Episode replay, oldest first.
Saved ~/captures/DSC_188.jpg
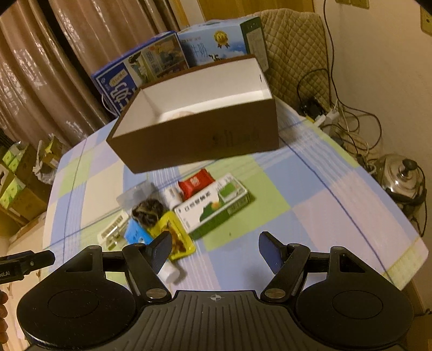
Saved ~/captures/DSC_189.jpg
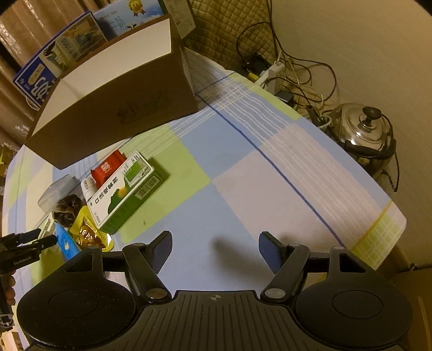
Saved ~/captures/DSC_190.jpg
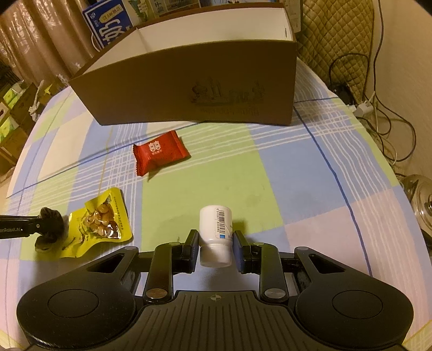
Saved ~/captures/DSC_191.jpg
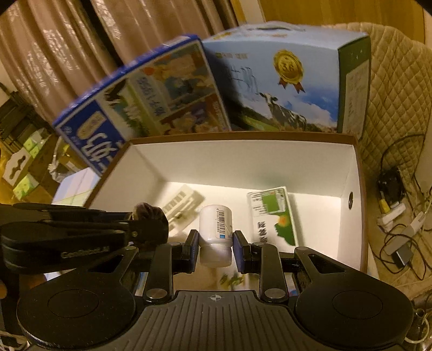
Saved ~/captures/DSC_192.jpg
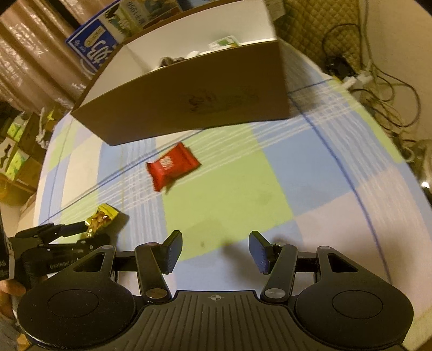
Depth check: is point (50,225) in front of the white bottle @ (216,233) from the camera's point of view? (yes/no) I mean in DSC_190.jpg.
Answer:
No.
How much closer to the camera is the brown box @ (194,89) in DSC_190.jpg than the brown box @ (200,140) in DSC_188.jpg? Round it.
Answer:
15 cm.
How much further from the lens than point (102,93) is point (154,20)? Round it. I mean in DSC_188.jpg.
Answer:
Approximately 53 cm.
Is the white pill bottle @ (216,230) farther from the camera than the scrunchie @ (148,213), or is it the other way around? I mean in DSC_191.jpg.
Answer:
The scrunchie.
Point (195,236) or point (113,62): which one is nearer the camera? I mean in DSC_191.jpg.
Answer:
Point (195,236).
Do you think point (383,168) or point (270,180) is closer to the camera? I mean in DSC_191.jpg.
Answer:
Point (270,180).
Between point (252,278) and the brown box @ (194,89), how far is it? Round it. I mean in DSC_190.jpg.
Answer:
Approximately 22 cm.
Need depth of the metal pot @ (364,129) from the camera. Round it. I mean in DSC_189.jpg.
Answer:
Approximately 40 cm.
